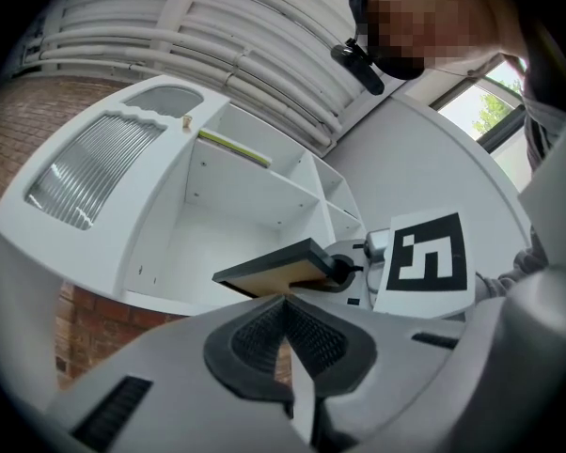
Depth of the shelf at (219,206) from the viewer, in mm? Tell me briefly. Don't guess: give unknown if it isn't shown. Looks like 451 mm.
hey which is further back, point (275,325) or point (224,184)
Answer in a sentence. Point (224,184), it's more distant.
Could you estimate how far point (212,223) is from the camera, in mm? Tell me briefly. Roughly 448 mm.
